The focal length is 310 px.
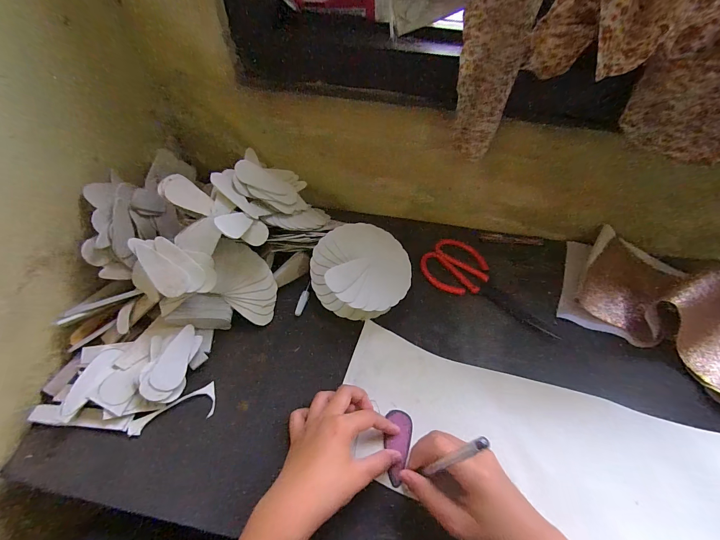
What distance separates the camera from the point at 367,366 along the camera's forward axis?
37.9 cm

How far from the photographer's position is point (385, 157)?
1.555 ft

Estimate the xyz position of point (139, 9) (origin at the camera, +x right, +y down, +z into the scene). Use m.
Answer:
(-0.266, -0.315, 0.376)

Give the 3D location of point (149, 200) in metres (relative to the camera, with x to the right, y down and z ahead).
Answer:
(-0.270, -0.089, 0.399)

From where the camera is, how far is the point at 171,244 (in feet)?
1.128

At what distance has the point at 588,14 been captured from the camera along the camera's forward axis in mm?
276

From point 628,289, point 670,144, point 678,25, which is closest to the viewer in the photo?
point 678,25

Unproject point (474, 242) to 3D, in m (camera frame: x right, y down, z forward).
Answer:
(0.183, -0.044, 0.501)

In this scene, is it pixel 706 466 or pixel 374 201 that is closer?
pixel 706 466

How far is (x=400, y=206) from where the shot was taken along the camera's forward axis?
518 millimetres

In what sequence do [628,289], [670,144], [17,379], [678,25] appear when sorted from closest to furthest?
[678,25] → [17,379] → [670,144] → [628,289]

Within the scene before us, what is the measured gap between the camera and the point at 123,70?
0.386 meters

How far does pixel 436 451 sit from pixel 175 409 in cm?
27.4

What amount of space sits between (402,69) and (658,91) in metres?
0.281

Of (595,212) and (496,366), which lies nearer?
(496,366)

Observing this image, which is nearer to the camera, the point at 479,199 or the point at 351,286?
the point at 351,286

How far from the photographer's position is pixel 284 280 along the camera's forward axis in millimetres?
432

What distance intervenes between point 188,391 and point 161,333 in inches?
2.87

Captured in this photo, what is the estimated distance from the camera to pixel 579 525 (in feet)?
1.005

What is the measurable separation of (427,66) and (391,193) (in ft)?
0.583

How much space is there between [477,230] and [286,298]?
327 millimetres

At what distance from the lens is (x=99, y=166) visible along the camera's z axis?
1.235ft

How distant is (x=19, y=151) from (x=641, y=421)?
694mm
